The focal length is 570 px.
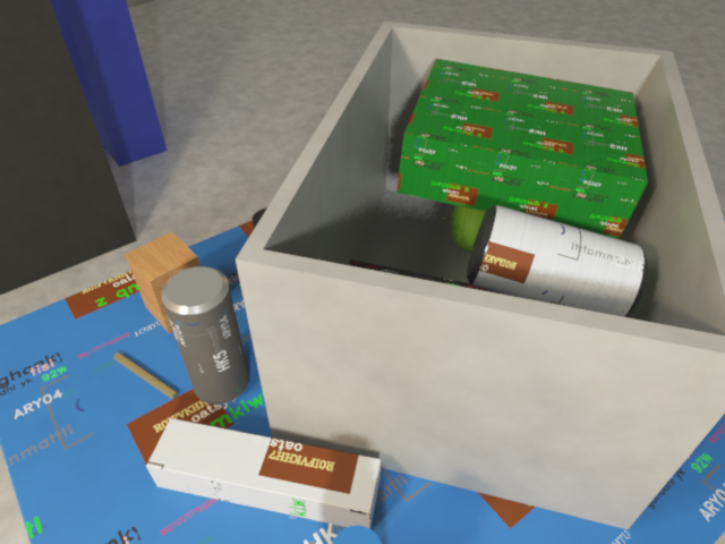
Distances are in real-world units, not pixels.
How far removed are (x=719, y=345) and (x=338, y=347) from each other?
0.224 meters

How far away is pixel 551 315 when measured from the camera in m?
0.318

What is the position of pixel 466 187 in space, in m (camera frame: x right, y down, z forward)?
(0.094, -0.077, 0.517)

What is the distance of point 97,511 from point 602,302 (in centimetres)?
42.8

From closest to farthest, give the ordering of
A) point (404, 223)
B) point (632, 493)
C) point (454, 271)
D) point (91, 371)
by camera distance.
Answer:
point (632, 493), point (91, 371), point (454, 271), point (404, 223)

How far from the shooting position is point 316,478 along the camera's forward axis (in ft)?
1.443

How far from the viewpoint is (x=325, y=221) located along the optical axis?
49.3 cm

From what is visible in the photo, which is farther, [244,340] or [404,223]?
[404,223]

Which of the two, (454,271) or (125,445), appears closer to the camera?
(125,445)

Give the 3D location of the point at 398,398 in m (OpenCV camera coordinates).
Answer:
(0.026, 0.091, 0.408)

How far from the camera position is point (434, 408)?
0.405 meters

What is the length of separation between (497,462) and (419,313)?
0.547 ft

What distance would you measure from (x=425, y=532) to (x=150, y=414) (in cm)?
26.7

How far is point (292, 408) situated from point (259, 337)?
8.7 centimetres

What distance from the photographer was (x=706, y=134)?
8.206 ft

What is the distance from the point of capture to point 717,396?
323 mm

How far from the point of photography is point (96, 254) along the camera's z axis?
1903 millimetres

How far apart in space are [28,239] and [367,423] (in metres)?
1.662

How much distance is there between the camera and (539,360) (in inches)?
13.44

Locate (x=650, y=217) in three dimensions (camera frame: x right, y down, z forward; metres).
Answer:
(0.254, -0.048, 0.500)

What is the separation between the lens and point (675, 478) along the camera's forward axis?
480 mm

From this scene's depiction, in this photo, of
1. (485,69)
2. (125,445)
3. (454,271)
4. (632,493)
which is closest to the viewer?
(632,493)

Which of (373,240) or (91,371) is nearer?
(91,371)
